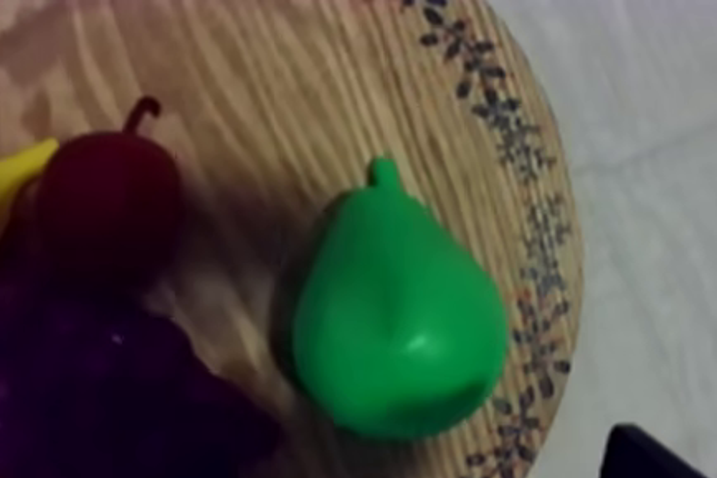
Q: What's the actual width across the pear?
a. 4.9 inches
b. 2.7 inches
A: b.
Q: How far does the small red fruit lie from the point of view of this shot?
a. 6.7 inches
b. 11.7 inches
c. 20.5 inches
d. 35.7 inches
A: a.
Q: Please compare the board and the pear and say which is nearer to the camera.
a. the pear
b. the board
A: a.
